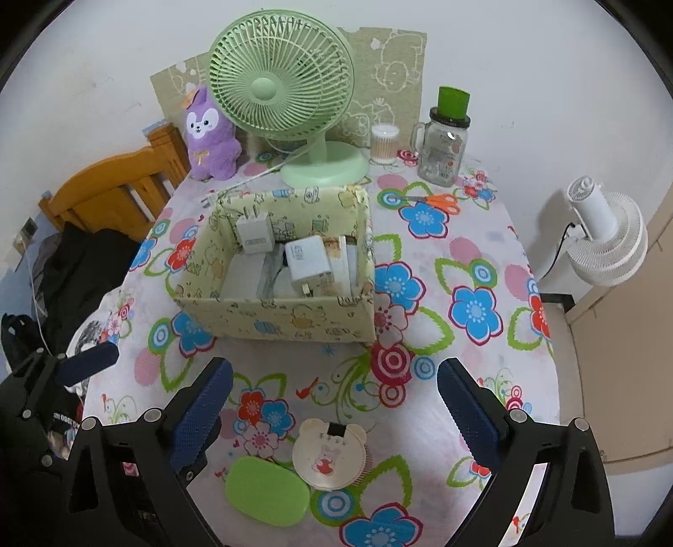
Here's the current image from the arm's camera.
camera to the green oval case at (266, 496) distance pls
Answer:
Roughly 19.8 cm
Report the point-to-point distance between the green oval case at (266, 496) and the surface at (218, 179).
Answer:
Roughly 57.2 cm
What's the depth to the patterned box at (277, 314)?
Answer:
Roughly 22.2 cm
Find the distance between the bear-shaped compact at (329, 452) and the camera.
Answer:
Roughly 22.1 cm
